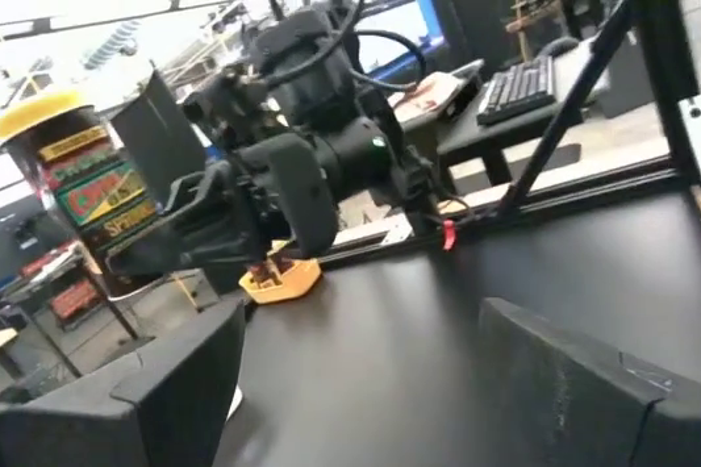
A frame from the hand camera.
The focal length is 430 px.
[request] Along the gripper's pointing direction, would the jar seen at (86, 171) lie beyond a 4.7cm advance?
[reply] Yep.
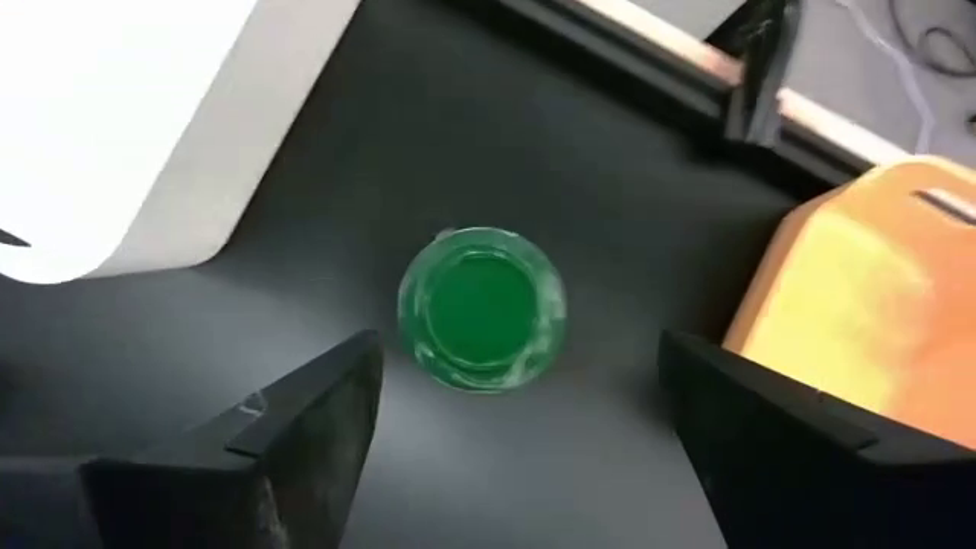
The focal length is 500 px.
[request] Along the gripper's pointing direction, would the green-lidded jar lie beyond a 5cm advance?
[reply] Nope.
